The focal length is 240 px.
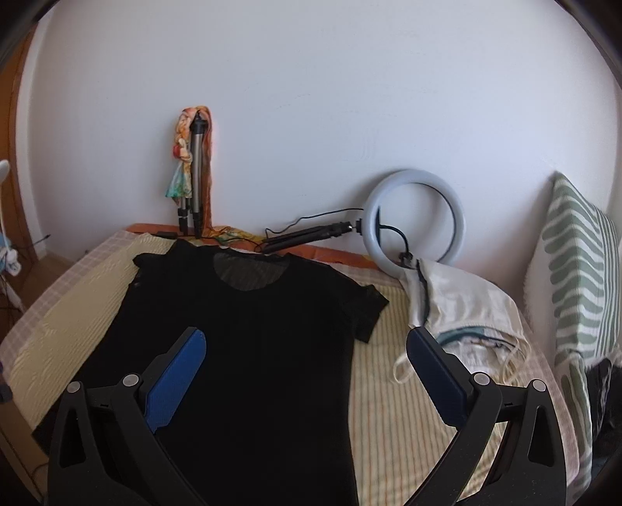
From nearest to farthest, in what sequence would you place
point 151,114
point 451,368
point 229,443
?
point 451,368
point 229,443
point 151,114

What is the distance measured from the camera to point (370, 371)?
314 mm

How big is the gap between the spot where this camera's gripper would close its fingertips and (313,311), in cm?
26.4

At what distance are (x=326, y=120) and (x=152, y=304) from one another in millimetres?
483

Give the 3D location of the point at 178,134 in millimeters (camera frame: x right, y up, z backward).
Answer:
(-275, 266, -398)

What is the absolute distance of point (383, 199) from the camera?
1.689 ft

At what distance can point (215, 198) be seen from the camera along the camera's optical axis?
55.4cm

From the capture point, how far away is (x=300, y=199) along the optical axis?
541 mm

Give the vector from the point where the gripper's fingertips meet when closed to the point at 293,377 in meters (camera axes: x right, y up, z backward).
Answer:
(-0.020, -0.115, -0.152)

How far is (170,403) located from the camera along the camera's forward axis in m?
0.064

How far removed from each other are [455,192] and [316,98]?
1.240ft

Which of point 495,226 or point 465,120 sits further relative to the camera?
point 495,226

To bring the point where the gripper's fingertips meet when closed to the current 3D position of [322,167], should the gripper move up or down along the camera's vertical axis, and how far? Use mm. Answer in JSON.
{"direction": "up", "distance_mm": 239}

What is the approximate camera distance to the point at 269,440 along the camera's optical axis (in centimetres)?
20.6

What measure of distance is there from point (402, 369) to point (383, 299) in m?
0.160

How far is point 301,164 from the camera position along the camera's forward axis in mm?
498

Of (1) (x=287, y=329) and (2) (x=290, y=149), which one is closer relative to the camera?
(1) (x=287, y=329)

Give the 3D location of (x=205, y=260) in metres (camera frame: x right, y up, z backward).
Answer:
(-0.213, -0.001, -0.459)

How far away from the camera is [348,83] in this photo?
38.9 cm

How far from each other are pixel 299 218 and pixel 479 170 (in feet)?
1.564

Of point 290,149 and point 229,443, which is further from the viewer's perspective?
point 290,149

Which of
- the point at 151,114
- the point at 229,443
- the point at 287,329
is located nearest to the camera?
the point at 229,443

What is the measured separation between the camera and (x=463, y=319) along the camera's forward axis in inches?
13.33

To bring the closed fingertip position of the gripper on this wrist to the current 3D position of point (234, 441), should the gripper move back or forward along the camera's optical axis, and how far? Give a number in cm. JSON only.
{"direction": "forward", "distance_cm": 6.7}

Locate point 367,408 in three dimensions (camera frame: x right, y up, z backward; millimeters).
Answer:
(76, -192, -261)

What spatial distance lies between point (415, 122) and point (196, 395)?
621 millimetres

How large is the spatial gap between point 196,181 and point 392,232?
486mm
